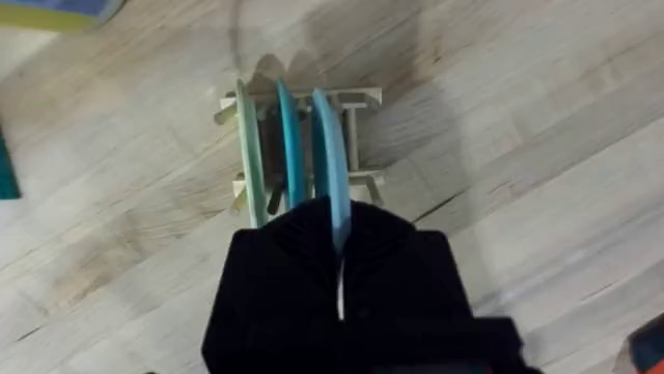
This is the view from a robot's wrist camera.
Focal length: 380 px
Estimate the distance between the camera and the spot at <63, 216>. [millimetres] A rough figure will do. 333 mm
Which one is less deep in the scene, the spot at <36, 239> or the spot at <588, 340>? The spot at <36, 239>
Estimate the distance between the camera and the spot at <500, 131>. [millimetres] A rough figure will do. 327 mm
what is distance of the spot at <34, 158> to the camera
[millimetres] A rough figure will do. 316 mm
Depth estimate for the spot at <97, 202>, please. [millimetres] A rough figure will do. 330 mm
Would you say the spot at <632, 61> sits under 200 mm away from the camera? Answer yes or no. No
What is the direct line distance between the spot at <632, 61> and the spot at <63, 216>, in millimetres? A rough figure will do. 502 mm
